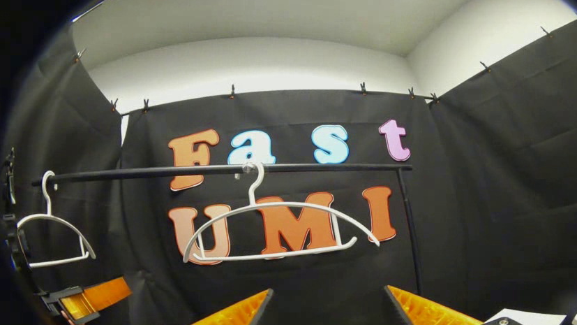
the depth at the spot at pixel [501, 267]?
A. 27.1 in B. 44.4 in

A

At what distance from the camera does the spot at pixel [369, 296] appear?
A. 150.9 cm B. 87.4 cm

B

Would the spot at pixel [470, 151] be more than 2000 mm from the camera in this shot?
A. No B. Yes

A

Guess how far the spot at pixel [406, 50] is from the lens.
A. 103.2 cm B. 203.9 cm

B

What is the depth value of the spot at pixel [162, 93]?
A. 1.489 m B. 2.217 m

A

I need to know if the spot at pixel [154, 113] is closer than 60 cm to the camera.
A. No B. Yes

A

